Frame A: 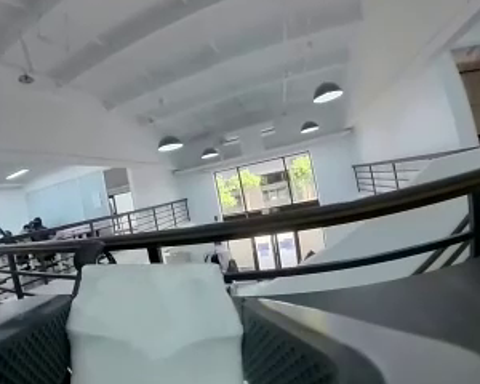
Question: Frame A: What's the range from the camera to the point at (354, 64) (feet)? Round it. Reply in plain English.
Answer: Estimated at 18 ft.

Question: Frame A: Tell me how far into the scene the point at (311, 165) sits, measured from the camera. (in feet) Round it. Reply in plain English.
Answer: The camera is 26 ft from the point at (311, 165).

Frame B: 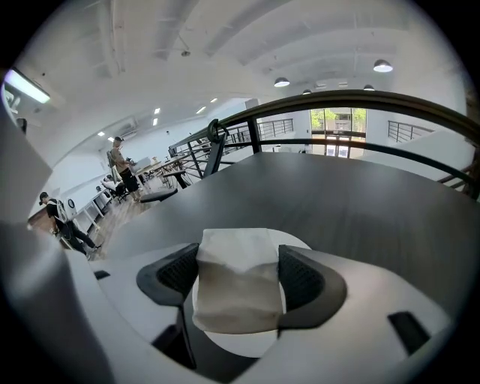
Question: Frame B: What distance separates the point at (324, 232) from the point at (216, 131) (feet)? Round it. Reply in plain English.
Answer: Close to 3 ft.

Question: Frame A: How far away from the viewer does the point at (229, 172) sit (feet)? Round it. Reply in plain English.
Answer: That's 25 ft.

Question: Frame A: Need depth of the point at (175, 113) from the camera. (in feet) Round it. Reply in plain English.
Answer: Somewhere near 20 ft.

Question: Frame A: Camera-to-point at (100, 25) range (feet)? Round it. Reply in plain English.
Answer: Approximately 9 ft.

